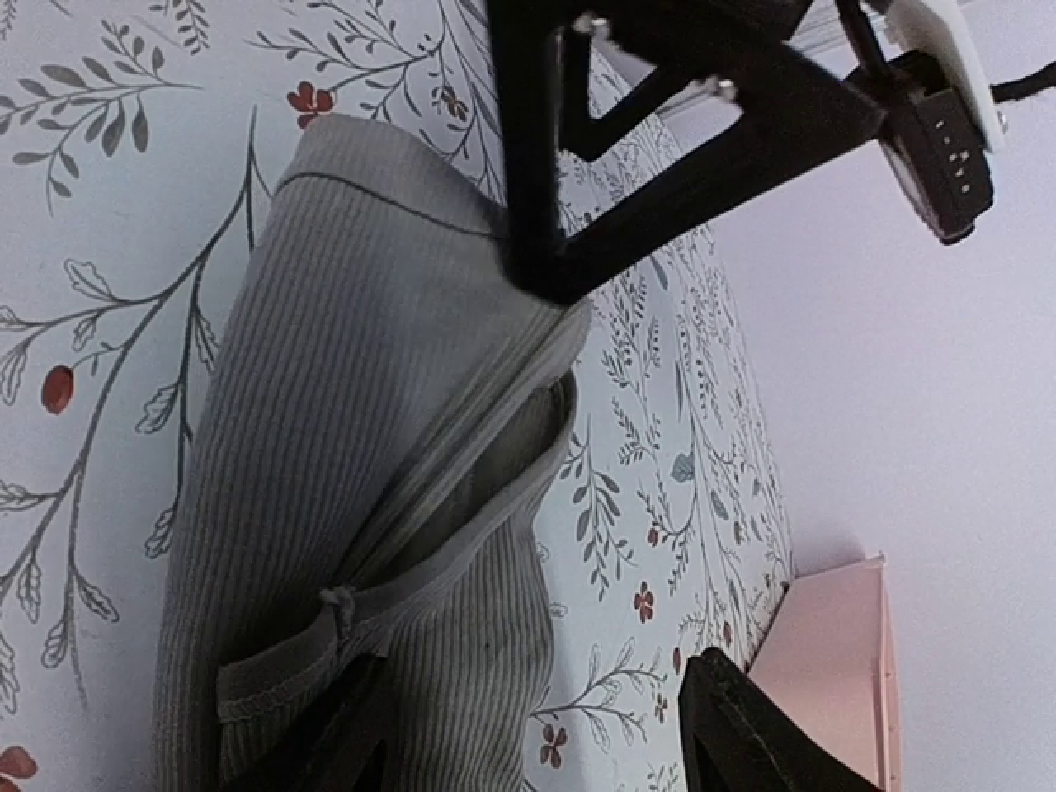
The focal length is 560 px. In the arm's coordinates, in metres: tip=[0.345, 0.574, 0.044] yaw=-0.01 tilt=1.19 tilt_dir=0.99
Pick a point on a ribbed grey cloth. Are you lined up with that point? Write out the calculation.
Ribbed grey cloth: at (383, 438)
Going straight down, the gripper lands at: (420, 673)
Offset right in the image ≈ -0.024 m
Offset up in the image ≈ 0.045 m
Image right, in the arm's axes = (cos(yaw), sin(yaw)) = (cos(-0.01), sin(-0.01)) = (1.000, -0.010)
Image up, in the arm's axes = (-sin(yaw), cos(yaw)) = (0.010, 1.000)
Move = offset right × image right + offset up × image up = -0.024 × (1.000, -0.010) + 0.045 × (0.010, 1.000) = (-0.024, 0.045) m
Target = tip + move = (0.345, 0.574) + (-0.024, 0.045) = (0.321, 0.619) m
Length of the move = √((-0.024)² + 0.045²) = 0.051 m
Lined up (within 0.02 m)? 0.051 ≥ 0.02, so no
